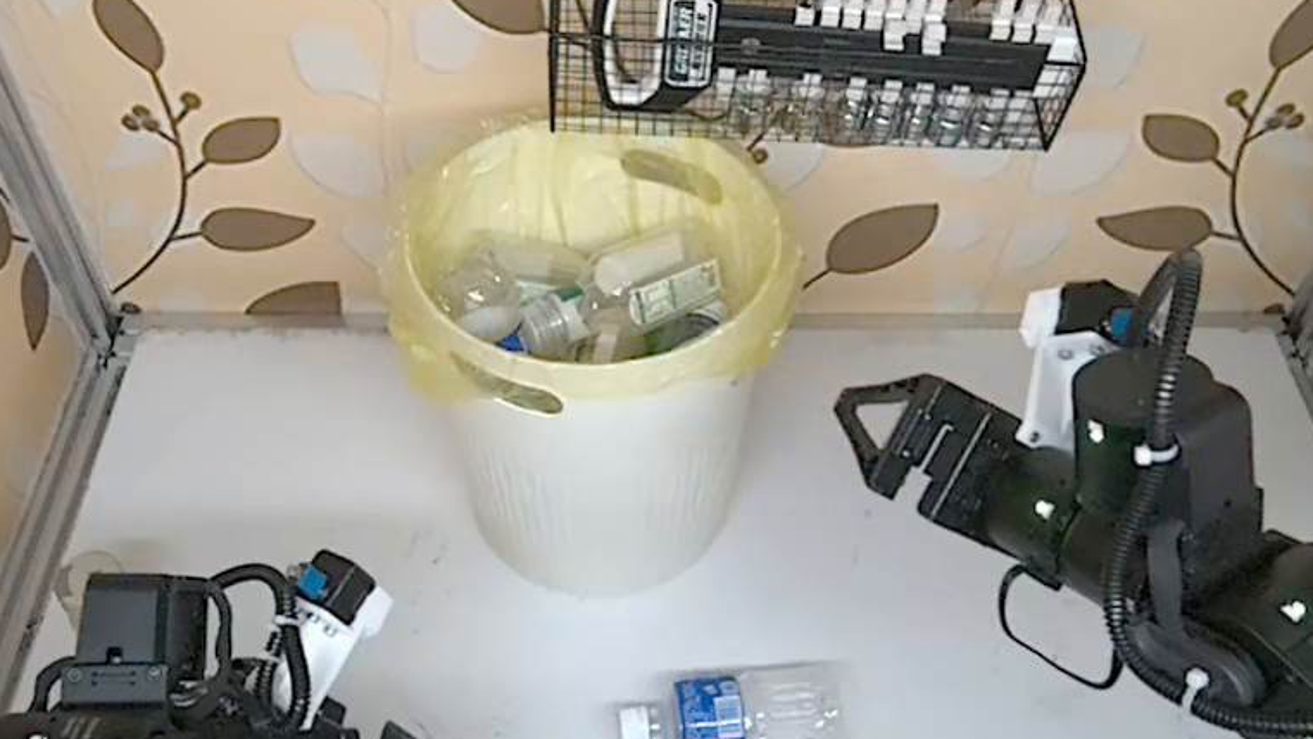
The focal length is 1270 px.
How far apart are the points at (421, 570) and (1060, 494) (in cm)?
59.8
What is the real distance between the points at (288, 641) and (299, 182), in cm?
58.2
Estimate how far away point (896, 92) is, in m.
0.87
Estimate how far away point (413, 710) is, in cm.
97.1
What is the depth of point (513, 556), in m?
1.05
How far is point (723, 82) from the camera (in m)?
0.88
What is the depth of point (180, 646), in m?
0.63
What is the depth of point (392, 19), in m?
1.01
